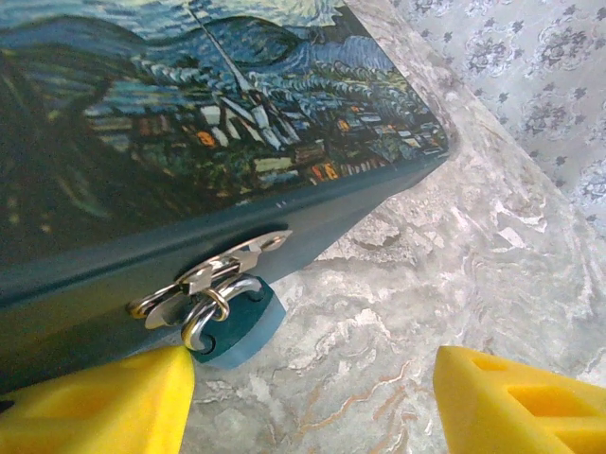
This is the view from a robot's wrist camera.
Check whether the latch sits less than 2.1 inches away from the jaw tips.
(A) No
(B) Yes
B
